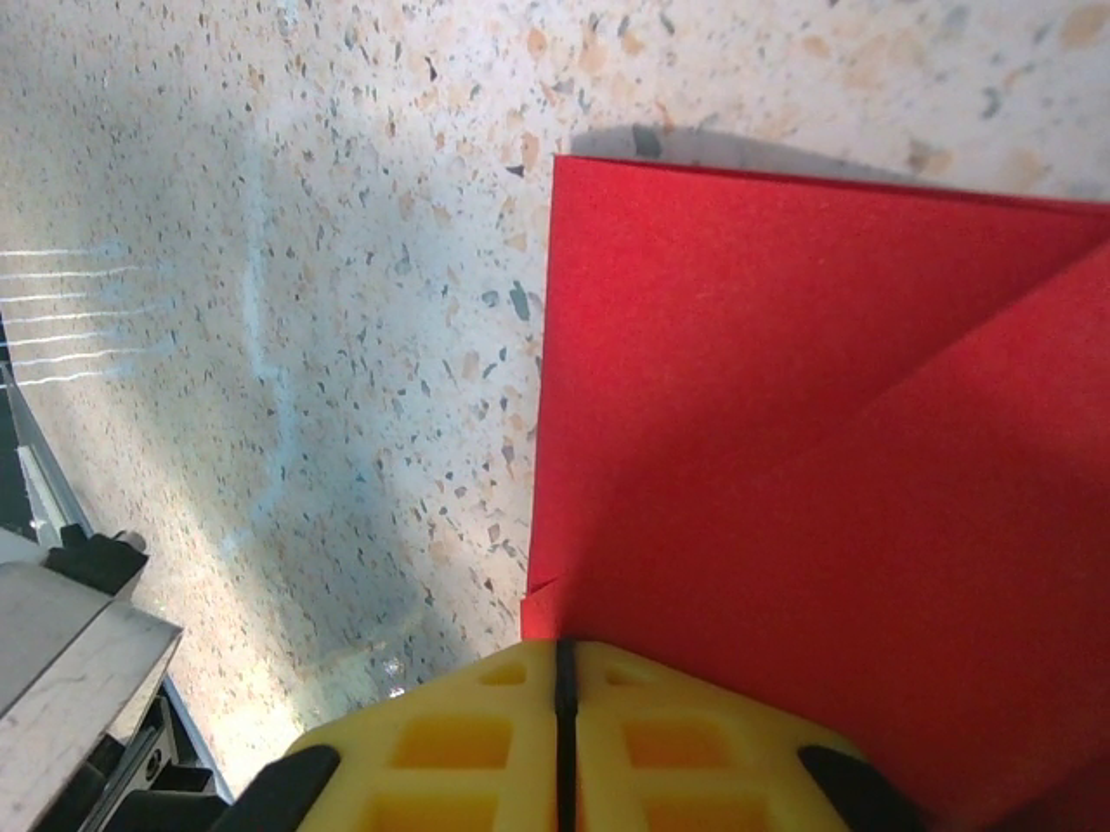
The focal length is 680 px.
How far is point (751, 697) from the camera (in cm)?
7.1
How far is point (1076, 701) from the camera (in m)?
0.05
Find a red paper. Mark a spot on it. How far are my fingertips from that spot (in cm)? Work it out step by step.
Where the fingertips would meet: at (567, 675), depth ≈ 9.3 cm
Red paper: at (822, 475), depth ≈ 6.0 cm
Forward = object depth - fingertip depth = 6.0 - 9.3 = -3.3 cm
Right of the fingertips ≈ 2.2 cm
Down from the fingertips ≈ -3.0 cm
Total distance = sqrt(forward^2 + right^2 + down^2) = sqrt((-3.3)^2 + 2.2^2 + (-3.0)^2) = 5.0 cm
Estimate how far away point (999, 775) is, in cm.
5.5
